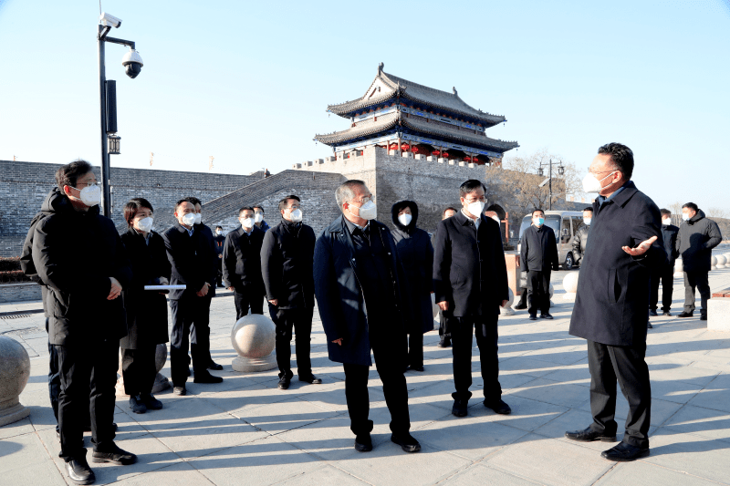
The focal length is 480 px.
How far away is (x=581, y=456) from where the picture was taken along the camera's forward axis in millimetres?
2773

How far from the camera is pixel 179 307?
4.42 metres

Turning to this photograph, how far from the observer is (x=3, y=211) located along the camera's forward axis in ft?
67.7

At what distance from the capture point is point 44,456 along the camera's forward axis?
3.00m

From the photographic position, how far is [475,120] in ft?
136

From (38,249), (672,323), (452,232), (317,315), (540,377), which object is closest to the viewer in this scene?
(38,249)

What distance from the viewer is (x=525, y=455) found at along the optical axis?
110 inches

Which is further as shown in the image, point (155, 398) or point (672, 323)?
point (672, 323)

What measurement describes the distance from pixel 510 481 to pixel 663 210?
24.1ft

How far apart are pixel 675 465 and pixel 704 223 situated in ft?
18.2

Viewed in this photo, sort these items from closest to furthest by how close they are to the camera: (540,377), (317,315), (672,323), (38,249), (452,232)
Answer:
(38,249) → (452,232) → (540,377) → (672,323) → (317,315)

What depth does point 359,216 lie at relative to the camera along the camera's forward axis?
3.03m

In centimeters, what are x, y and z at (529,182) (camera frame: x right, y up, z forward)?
(1236, 452, 3616)

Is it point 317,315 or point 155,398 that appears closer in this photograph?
point 155,398

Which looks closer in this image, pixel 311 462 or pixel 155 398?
pixel 311 462

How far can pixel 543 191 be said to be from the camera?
35906 millimetres

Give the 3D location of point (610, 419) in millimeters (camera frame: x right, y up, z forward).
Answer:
(1503, -1086, 2955)

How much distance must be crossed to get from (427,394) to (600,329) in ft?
5.40

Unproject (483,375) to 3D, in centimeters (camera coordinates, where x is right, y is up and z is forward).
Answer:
(88, -99, 359)

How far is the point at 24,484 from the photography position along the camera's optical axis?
264cm

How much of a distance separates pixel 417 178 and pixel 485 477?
32.1 metres

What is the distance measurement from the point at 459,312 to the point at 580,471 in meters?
1.28

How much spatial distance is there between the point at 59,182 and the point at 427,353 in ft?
13.2
